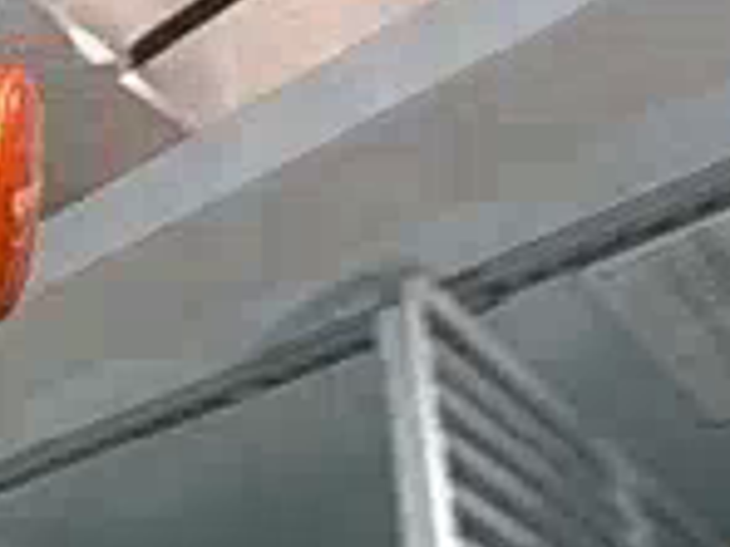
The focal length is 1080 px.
Farther one, the surface at column 584, row 56 or the surface at column 392, row 312? The surface at column 392, row 312, I'd say.
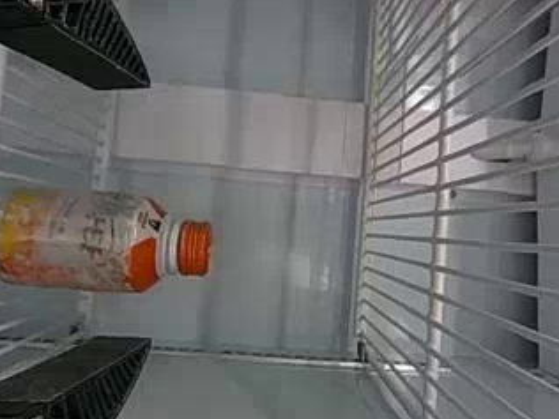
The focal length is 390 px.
Farther one, the surface at column 239, row 221 or the surface at column 107, row 45? The surface at column 239, row 221, I'd say.
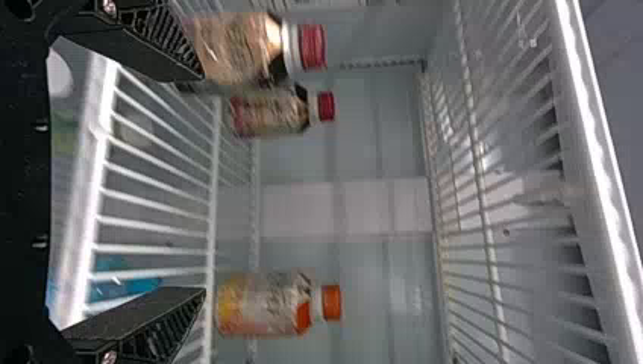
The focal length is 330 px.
Farther one, the surface at column 605, row 73 or the surface at column 478, row 170? The surface at column 605, row 73, I'd say.
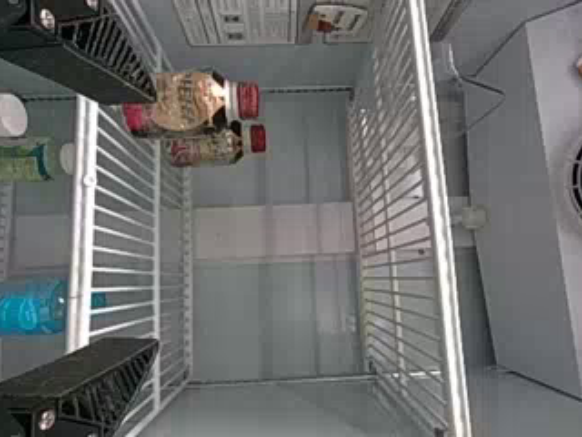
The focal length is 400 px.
Farther one, the surface at column 511, row 135 or the surface at column 55, row 405? The surface at column 511, row 135, I'd say.
